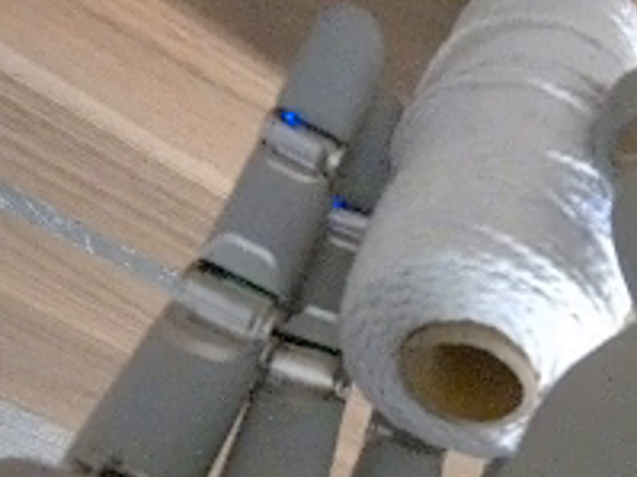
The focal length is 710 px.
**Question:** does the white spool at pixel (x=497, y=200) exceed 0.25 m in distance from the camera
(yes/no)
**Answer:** no

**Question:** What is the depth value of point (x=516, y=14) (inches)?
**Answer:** 5.3 in

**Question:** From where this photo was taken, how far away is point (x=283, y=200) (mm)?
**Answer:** 121 mm

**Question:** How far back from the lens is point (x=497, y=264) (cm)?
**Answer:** 10.0 cm

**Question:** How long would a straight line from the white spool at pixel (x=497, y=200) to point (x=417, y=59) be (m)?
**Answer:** 0.104 m

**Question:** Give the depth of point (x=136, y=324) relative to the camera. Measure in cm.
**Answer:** 37.1 cm

